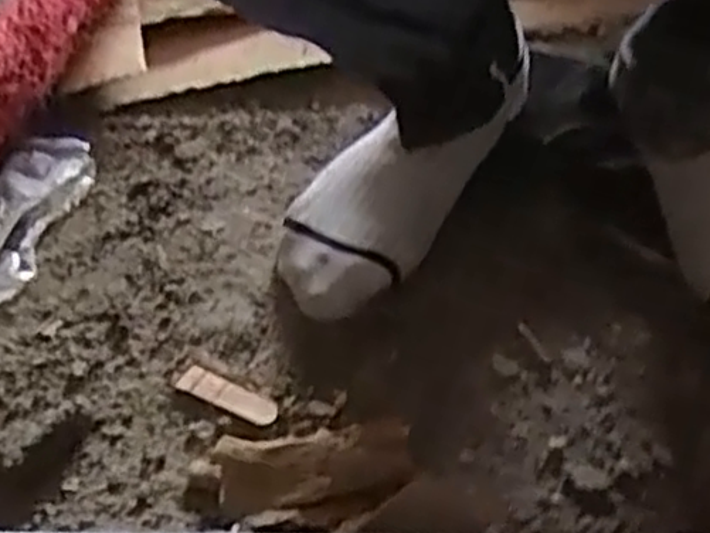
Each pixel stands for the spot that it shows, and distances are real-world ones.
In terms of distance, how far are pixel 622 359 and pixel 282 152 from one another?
0.330 m

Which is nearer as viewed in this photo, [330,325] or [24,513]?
[24,513]

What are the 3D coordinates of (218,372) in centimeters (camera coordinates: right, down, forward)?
(-9.0, 7.0, 64.8)

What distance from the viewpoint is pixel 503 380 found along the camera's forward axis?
65.2cm

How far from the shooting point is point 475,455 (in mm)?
615

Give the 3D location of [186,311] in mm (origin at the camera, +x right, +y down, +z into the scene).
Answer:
(-119, 32, 688)

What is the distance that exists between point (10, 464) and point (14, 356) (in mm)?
98

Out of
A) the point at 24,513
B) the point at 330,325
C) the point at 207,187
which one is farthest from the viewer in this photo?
the point at 207,187

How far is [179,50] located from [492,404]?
447 mm

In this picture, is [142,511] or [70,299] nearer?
[142,511]

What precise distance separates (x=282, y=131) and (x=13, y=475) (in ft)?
1.258

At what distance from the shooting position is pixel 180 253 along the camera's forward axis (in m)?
0.730

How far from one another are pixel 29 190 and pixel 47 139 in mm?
60

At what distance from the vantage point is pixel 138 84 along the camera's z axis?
2.839 feet

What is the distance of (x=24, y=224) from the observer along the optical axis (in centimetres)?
74.1

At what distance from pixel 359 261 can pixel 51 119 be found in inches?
12.76

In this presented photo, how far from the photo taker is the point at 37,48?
2.574 feet

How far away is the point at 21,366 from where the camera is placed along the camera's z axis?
65.4 cm

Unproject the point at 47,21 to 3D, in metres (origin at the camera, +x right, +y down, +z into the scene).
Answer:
(-0.252, -0.200, 0.797)

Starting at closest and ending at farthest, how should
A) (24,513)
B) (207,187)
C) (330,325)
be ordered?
(24,513) < (330,325) < (207,187)

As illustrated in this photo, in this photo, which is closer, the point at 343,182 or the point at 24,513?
the point at 24,513

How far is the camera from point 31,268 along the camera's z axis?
717 millimetres

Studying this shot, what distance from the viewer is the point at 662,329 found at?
70.0 cm
